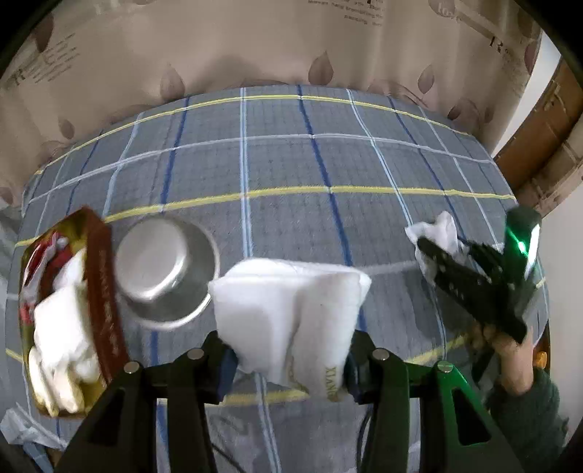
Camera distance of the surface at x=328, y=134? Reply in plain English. The camera is separated from the surface at x=328, y=134 by 311 millimetres.
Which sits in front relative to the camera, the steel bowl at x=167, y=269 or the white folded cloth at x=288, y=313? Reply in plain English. Weighing the steel bowl at x=167, y=269 against the white folded cloth at x=288, y=313 for camera distance, the nearer is the white folded cloth.
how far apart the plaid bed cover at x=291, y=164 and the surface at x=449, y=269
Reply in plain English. A string stretched from the plaid bed cover at x=291, y=164 to the surface at x=449, y=269 would measure 231 millimetres.
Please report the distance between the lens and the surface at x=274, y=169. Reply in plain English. The scene depth at the surface at x=274, y=169 is 274 millimetres.
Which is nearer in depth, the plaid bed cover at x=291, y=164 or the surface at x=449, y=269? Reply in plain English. When the plaid bed cover at x=291, y=164 and the surface at x=449, y=269 are compared by distance to the camera, the closer is the surface at x=449, y=269.
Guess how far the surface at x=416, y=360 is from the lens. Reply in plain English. The depth of the surface at x=416, y=360 is 189 millimetres.
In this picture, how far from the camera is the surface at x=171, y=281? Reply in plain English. The picture puts the surface at x=171, y=281 at a depth of 172 millimetres.
